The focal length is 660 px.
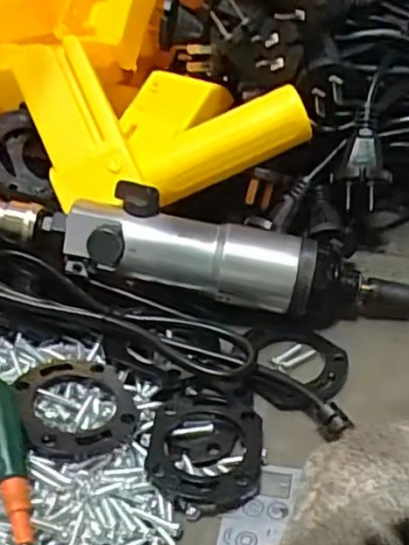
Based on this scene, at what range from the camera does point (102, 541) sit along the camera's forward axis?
0.815 ft

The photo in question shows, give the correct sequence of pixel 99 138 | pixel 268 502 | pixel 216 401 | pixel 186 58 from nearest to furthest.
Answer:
pixel 268 502
pixel 216 401
pixel 99 138
pixel 186 58

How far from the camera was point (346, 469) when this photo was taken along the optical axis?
162 millimetres

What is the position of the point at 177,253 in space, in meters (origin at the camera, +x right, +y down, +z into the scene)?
(-0.014, -0.009, 0.346)

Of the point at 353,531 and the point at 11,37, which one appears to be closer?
the point at 353,531

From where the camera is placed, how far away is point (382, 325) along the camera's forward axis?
1.141ft

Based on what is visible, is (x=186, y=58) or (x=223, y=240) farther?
(x=186, y=58)

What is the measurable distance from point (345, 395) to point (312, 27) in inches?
8.06

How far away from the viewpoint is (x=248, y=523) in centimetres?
25.8

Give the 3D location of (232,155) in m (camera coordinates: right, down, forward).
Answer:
(0.016, -0.064, 0.383)

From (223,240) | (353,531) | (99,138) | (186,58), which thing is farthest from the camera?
(186,58)

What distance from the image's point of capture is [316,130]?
1.293 ft

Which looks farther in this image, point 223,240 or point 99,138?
point 99,138

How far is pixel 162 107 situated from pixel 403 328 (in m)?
0.194

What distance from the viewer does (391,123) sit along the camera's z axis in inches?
15.85

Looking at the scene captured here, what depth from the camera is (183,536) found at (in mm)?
258

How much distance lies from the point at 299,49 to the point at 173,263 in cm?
13.8

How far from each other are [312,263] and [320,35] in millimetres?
134

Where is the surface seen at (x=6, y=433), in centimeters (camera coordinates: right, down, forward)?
(-8.0, 6.5, 26.3)

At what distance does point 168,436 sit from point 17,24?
0.947 feet

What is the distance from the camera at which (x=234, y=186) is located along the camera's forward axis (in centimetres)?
40.0

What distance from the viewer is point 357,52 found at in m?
0.403

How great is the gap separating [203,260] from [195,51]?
158 mm
